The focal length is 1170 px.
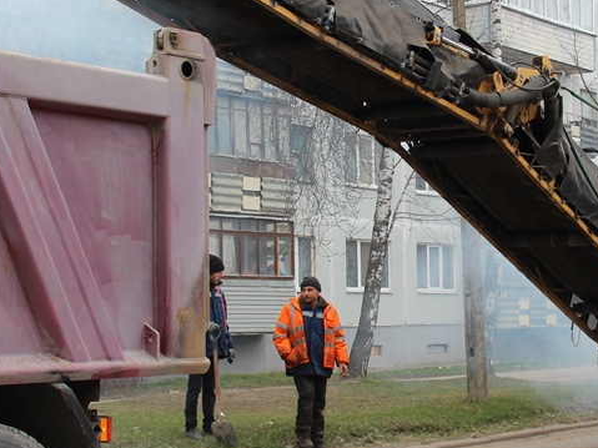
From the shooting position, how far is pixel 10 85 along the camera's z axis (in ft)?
17.3

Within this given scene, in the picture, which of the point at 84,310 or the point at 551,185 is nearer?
the point at 84,310

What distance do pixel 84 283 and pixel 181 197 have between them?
2.25ft

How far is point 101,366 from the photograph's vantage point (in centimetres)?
559

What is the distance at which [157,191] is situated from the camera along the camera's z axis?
589 cm

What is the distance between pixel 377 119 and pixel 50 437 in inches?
139

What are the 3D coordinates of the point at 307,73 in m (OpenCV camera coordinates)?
(0.06, -0.98, 7.60)

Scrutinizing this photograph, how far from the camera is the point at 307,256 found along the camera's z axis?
28.7 meters

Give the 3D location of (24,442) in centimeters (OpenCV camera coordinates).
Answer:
(-121, 97, 537)

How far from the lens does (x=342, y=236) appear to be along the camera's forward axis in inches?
1173

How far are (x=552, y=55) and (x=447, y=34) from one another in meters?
23.8

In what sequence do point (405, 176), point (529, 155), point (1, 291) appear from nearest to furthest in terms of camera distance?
point (1, 291)
point (529, 155)
point (405, 176)

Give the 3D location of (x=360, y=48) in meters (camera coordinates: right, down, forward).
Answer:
(0.38, -1.08, 7.16)

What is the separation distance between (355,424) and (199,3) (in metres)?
7.29

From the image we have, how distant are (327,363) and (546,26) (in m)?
21.0

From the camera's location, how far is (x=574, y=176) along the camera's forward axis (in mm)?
9091

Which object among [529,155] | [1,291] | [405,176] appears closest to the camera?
[1,291]

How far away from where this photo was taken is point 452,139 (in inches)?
333

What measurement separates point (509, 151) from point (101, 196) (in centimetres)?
369

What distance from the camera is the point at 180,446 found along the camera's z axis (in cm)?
1121

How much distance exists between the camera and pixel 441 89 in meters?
7.72

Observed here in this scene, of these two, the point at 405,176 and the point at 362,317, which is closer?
the point at 362,317

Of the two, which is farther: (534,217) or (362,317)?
(362,317)
